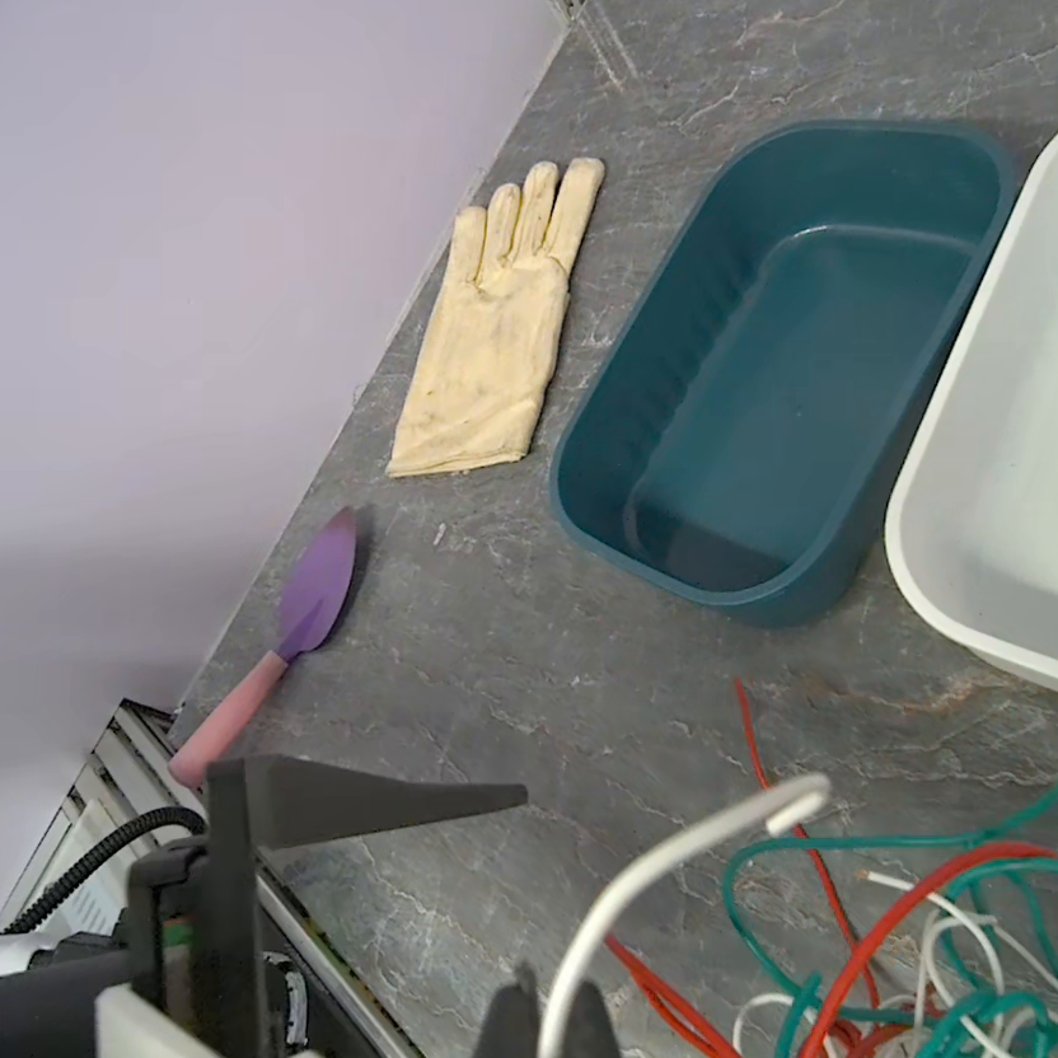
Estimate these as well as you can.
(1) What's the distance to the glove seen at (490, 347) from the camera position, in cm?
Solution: 61.7 cm
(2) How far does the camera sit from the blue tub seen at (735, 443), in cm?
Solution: 47.3 cm
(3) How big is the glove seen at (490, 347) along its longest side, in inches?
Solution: 9.6 in
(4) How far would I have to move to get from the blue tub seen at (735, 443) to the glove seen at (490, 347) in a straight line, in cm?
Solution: 21.9 cm
